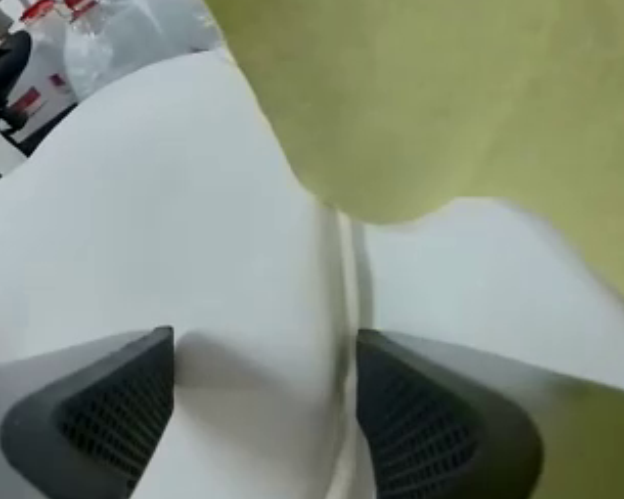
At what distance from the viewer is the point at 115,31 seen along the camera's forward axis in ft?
1.56

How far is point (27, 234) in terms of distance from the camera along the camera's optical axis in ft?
0.60

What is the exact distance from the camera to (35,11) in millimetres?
685

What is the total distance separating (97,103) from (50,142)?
65 mm

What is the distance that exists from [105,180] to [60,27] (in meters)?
1.38

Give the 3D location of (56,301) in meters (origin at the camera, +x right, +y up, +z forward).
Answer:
(-0.156, -0.040, 0.155)

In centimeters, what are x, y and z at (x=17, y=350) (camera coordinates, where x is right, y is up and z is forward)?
(-18.6, -7.7, 14.8)

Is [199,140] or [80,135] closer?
[199,140]

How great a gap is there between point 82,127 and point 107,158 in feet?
0.24

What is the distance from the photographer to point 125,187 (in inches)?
7.13

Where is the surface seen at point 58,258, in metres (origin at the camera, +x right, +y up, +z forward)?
(-0.169, -0.013, 0.168)

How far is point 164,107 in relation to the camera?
0.677 ft

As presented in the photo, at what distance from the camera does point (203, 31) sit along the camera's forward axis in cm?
63.1

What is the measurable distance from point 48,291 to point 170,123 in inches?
5.77

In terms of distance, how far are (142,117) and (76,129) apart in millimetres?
87

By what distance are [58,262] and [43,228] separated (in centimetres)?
4.5

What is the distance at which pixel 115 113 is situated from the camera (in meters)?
0.22

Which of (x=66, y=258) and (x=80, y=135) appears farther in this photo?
(x=80, y=135)

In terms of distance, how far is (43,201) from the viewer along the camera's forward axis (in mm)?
195

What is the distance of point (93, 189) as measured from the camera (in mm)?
187
